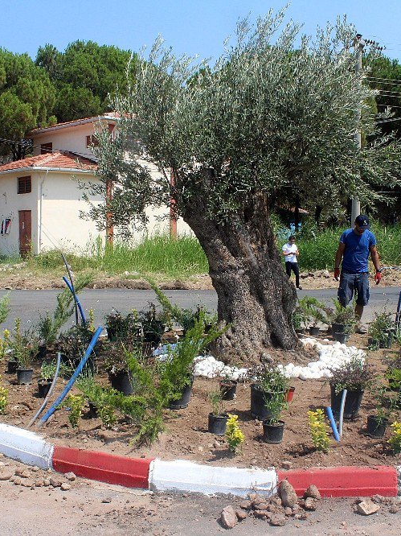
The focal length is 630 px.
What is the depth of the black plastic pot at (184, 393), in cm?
546.5
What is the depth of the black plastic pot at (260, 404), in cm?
506.6
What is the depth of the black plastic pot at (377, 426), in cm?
481.8
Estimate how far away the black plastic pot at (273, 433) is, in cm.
466.8
